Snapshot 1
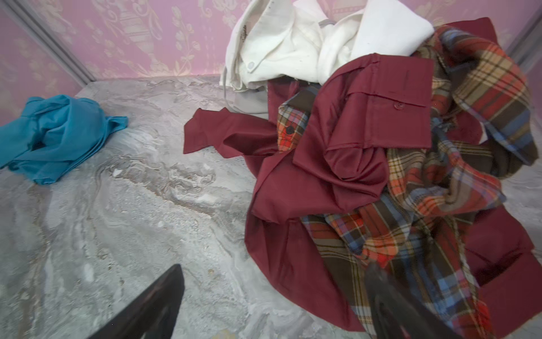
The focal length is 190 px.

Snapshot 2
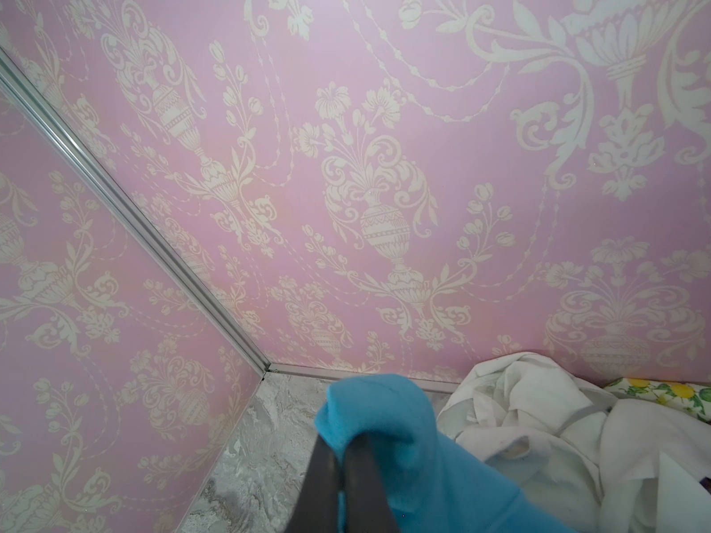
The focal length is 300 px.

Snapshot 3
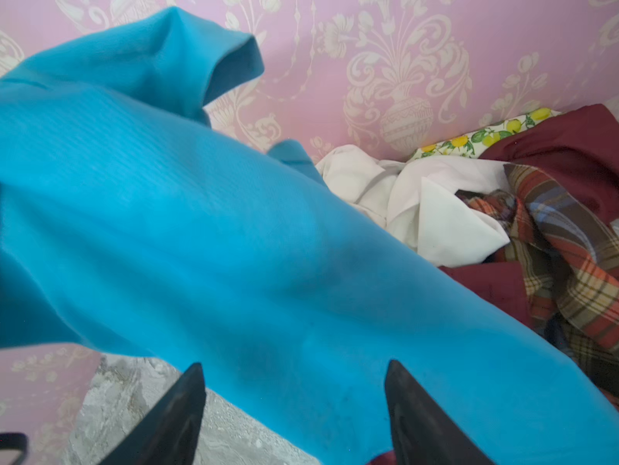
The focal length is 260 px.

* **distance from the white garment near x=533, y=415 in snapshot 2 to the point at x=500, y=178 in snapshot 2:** 12.7in
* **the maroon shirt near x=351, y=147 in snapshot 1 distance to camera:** 8.1in
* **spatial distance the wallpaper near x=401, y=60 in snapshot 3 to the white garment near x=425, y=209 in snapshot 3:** 7.9in
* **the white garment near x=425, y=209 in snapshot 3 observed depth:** 11.0in
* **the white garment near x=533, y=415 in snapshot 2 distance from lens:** 17.8in
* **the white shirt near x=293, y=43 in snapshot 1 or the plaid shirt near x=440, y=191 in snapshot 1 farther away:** the white shirt
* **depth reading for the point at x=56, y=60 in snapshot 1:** 24.2in
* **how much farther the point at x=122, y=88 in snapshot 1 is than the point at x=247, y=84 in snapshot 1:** 10.9in
